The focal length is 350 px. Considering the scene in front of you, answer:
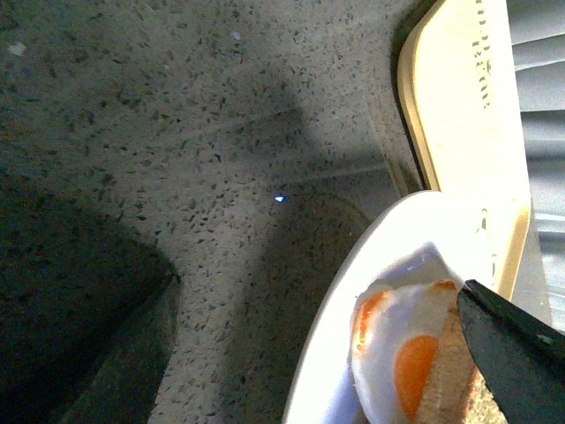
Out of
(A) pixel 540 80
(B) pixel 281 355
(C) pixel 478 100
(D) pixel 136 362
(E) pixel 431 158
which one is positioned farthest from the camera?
(A) pixel 540 80

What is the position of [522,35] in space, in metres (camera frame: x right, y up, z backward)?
(0.262, 0.198, -0.382)

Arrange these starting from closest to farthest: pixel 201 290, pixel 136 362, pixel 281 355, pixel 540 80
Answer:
pixel 136 362
pixel 201 290
pixel 281 355
pixel 540 80

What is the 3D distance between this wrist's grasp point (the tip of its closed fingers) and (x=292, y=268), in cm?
4.3

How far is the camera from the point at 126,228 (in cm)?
9.4

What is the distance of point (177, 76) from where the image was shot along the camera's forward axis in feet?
0.338

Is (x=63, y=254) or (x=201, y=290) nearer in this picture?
(x=63, y=254)

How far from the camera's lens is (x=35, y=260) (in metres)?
0.079

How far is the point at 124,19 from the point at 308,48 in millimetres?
78

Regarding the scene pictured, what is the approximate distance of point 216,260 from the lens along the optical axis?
11.6 centimetres

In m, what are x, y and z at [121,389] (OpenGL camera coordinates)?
(-0.034, -0.036, -0.073)

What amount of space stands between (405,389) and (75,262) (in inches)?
5.18

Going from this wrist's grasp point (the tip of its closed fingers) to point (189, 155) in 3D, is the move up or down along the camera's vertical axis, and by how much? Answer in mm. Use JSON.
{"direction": "up", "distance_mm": 40}

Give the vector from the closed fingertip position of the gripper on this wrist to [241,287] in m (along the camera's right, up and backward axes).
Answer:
(-0.023, -0.003, -0.023)

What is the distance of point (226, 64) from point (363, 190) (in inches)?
3.80

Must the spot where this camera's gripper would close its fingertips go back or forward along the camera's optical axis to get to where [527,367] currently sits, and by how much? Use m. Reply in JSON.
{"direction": "back", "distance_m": 0.027}

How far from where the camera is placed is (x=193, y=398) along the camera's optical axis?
110 mm

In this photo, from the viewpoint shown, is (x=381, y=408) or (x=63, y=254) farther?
(x=381, y=408)

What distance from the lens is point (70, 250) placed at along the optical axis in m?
0.084

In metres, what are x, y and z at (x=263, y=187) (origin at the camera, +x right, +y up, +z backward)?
(-0.007, 0.011, -0.130)

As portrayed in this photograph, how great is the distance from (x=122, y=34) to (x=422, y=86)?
173 millimetres

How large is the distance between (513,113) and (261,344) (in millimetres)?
392

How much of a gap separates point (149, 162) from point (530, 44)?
456 millimetres

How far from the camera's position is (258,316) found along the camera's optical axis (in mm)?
131

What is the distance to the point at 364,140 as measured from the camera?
181 millimetres

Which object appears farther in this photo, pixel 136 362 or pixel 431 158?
pixel 431 158

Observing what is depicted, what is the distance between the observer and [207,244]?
113 mm
